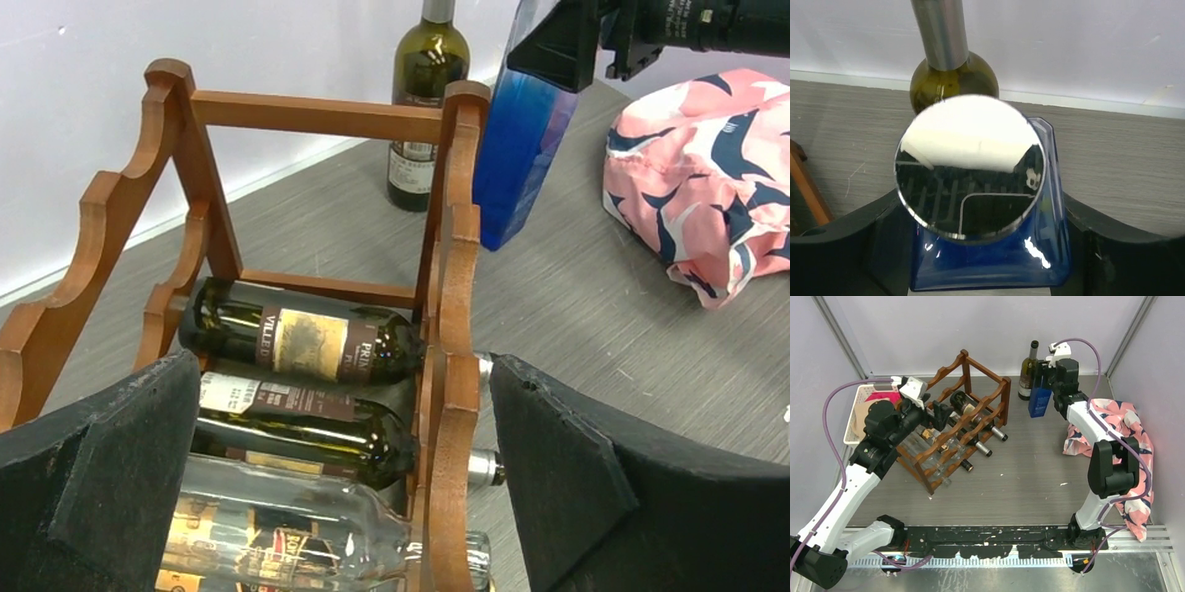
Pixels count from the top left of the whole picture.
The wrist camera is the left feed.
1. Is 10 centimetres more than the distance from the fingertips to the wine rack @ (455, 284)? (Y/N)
N
